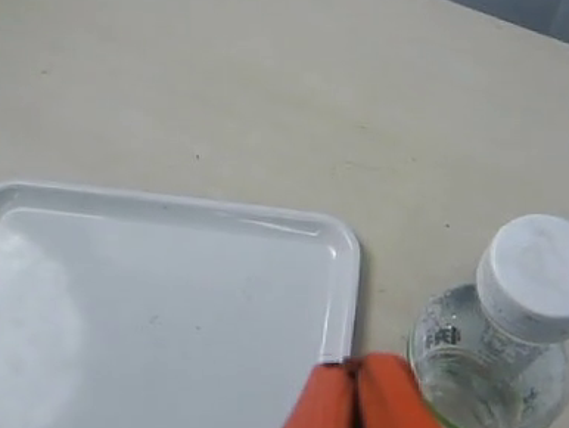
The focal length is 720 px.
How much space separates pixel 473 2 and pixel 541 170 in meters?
0.243

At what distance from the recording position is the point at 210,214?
520mm

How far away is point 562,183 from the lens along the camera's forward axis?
543 mm

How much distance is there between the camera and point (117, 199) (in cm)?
52.2

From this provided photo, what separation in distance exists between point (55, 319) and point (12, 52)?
0.794ft

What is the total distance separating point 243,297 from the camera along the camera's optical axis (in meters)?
0.488

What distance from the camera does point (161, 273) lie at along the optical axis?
497 millimetres

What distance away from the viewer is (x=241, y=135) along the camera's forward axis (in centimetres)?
56.5

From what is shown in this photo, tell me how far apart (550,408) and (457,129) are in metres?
0.328

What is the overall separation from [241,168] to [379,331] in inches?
6.39

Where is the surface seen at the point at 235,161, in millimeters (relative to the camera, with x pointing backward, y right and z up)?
(-551, -37, 39)

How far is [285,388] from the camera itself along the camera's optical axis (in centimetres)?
45.4

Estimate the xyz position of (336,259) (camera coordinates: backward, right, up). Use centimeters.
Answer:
(-50.2, 3.6, -3.1)

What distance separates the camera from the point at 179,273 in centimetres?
49.7

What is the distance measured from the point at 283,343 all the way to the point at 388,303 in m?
0.076

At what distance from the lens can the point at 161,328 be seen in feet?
1.562

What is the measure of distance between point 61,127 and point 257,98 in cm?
14.8

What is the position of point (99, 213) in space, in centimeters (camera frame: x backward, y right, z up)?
(-52.1, -12.8, 0.0)
